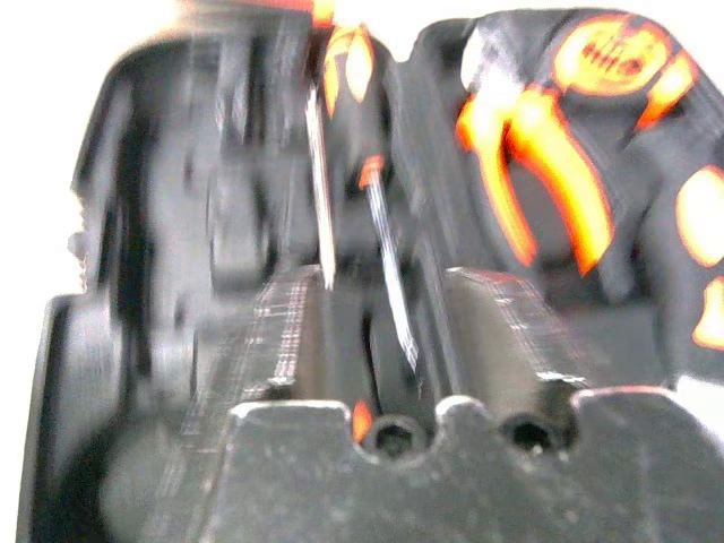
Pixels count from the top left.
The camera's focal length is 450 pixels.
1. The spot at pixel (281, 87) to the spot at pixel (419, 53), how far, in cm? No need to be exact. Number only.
7
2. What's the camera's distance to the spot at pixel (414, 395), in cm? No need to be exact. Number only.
14
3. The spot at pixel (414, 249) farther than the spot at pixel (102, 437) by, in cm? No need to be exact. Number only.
3
